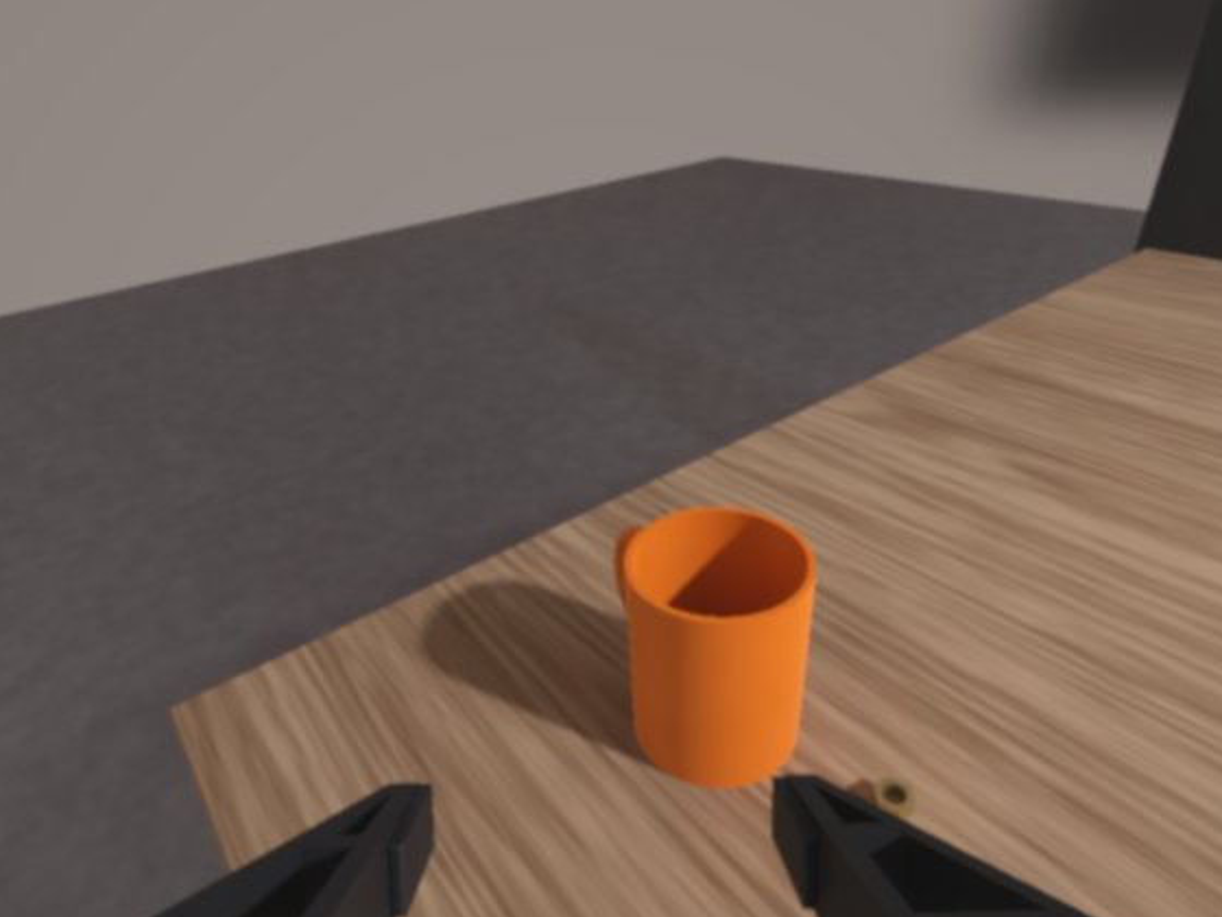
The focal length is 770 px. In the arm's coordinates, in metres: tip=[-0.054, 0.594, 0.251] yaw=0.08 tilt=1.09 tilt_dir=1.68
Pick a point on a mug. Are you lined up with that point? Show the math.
Mug: pixel (716, 669)
Spot straight below the gripper: below the picture
Gap right in the picture ≈ 0.041 m
Gap up in the picture ≈ 0.149 m
Picture right, in the arm's axes = (cos(yaw), sin(yaw)) = (cos(0.08), sin(0.08)) = (0.997, 0.080)
Picture up, in the arm's axes = (-sin(yaw), cos(yaw)) = (-0.080, 0.997)
Move = gap right × picture right + gap up × picture up = 0.041 × (0.997, 0.080) + 0.149 × (-0.080, 0.997) = (0.029, 0.152) m
Target = tip + move = (-0.054, 0.594) + (0.029, 0.152) = (-0.025, 0.746) m
Distance to move = √(0.029² + 0.152²) = 0.155 m
Lined up (within 0.02 m)? 0.155 ≥ 0.02, so no
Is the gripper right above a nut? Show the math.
Nut: pixel (893, 791)
Spot straight below the gripper: below the picture
Gap right in the picture ≈ 0.120 m
Gap up in the picture ≈ 0.140 m
Picture right, in the arm's axes = (cos(yaw), sin(yaw)) = (cos(0.08), sin(0.08)) = (0.997, 0.080)
Picture up, in the arm's axes = (-sin(yaw), cos(yaw)) = (-0.080, 0.997)
Move = gap right × picture right + gap up × picture up = 0.120 × (0.997, 0.080) + 0.140 × (-0.080, 0.997) = (0.108, 0.149) m
Target = tip + move = (-0.054, 0.594) + (0.108, 0.149) = (0.054, 0.743) m
Distance to move = √(0.108² + 0.149²) = 0.184 m
Lined up (within 0.02 m)? 0.184 ≥ 0.02, so no
